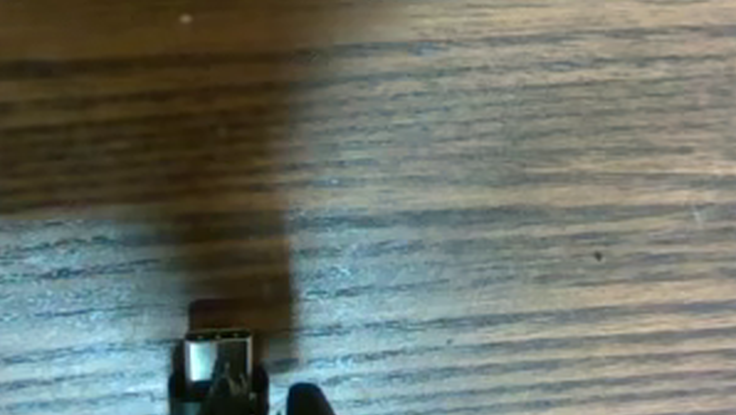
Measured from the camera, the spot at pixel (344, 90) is 8.7 centimeters away.
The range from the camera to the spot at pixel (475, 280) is 10.5 centimeters.
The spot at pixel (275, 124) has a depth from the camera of 8.7 centimeters.
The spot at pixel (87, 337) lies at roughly 9.7 centimeters from the camera.
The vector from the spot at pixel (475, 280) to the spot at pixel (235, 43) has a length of 4.4 centimeters.
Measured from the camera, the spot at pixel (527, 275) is 10.6 centimeters away.
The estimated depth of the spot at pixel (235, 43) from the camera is 8.1 centimeters.
